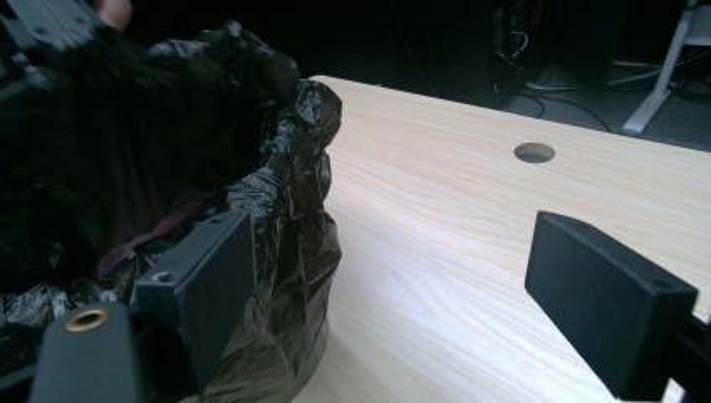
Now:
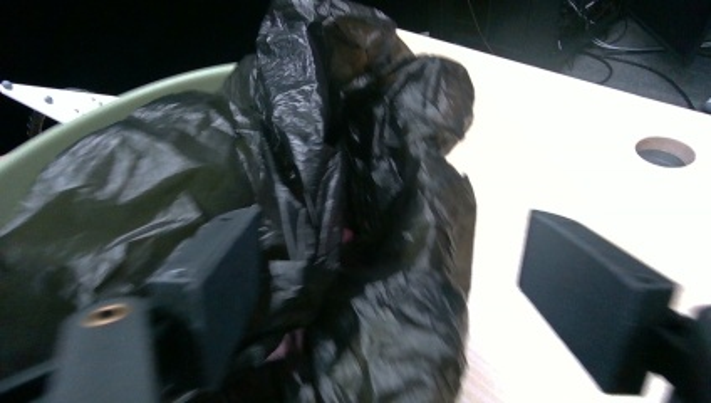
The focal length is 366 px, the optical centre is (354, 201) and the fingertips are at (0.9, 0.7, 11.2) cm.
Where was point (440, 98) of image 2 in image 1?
[305, 104]
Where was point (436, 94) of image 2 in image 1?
[303, 102]
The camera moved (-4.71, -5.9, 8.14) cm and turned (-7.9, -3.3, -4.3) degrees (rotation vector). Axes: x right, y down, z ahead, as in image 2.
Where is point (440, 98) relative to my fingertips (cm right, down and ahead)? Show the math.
Same point in image 1: (305, 104)
Lens distortion: small
Corrected for the turn = (305, 104) rotated by (7.9, 3.3, 4.3) degrees = (334, 46)
Shift in x = 334 - 440 = -106 px
Pixels from centre = 334 - 354 = -20 px
Depth = (focal length × move right - pixels from centre × move ahead) / shift = (366 × (-4.71) - (-20) × 8.14) / (-106) = (-1723.86 - (-162.8)) / (-106) = -1561.06 / (-106) = 14.7 cm
Right of the camera = (x - centre x) × depth / focal length = (440 - 354) × 14.7 / 366 = 3.5 cm
Down from the camera = (y - centre y) × depth / focal length = (98 - 201) × 14.7 / 366 = -4.1 cm
From the fingertips = (right, down, depth) - fingertips = (3.5, -4.1, 14.7) - (0.9, 0.7, 11.2) = (2.6, -4.8, 3.5) cm
Between the fingers? no
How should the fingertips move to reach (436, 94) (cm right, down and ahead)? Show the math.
Same point in image 1: (303, 102)
Lens distortion: small
Corrected for the turn = (303, 102) rotated by (7.9, 3.3, 4.3) degrees = (332, 43)
Shift in x = 332 - 436 = -104 px
Pixels from centre = 332 - 354 = -22 px
Depth = (focal length × move right - pixels from centre × move ahead) / shift = (366 × (-4.71) - (-22) × 8.14) / (-104) = (-1723.86 - (-179.08)) / (-104) = -1544.78 / (-104) = 14.9 cm
Right of the camera = (x - centre x) × depth / focal length = (436 - 354) × 14.9 / 366 = 3.3 cm
Down from the camera = (y - centre y) × depth / focal length = (94 - 201) × 14.9 / 366 = -4.4 cm
From the fingertips = (right, down, depth) - fingertips = (3.3, -4.4, 14.9) - (0.9, 0.7, 11.2) = (2.4, -5.1, 3.7) cm
Between the fingers? no
